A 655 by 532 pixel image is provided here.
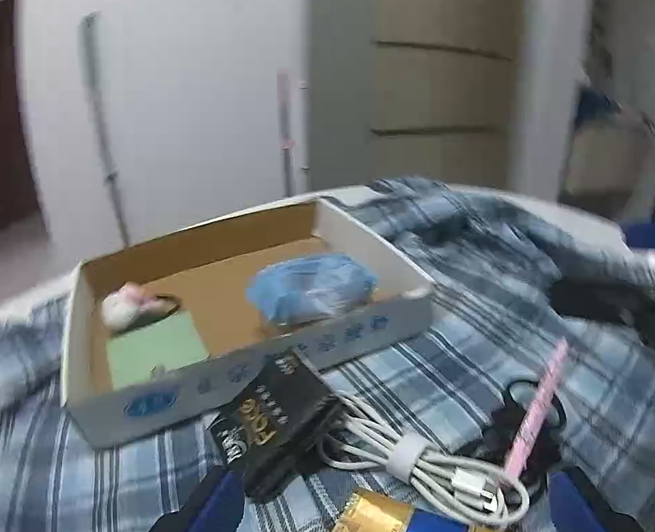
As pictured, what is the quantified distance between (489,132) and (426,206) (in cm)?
101.1

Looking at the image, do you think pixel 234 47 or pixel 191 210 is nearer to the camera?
pixel 234 47

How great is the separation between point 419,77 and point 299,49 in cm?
52.1

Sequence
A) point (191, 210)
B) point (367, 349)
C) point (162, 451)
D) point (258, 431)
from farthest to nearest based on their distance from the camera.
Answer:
point (191, 210), point (367, 349), point (162, 451), point (258, 431)

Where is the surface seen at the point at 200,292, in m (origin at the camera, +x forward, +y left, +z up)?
(0.344, 0.107, -0.019)

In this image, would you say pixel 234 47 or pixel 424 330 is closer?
pixel 424 330

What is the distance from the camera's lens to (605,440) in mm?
189

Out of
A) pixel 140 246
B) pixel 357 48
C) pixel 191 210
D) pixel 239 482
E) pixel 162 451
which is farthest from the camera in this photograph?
pixel 191 210

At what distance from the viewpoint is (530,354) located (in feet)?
0.854

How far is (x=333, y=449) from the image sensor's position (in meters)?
0.203

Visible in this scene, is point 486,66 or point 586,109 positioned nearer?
point 486,66

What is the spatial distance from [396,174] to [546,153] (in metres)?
0.804

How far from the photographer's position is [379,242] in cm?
33.0

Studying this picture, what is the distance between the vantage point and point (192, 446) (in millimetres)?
210

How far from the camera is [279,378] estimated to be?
0.647ft

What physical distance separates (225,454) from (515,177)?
1635 millimetres

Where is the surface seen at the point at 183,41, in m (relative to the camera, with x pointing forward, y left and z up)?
(1.170, 0.484, 0.744)

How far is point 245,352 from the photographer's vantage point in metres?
0.222

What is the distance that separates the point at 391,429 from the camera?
0.195 m

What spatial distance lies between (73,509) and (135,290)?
0.171m

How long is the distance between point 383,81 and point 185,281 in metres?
0.872

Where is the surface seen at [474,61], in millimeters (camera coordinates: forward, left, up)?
(1097, -398, 634)

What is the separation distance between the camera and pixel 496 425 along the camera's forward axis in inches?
7.36
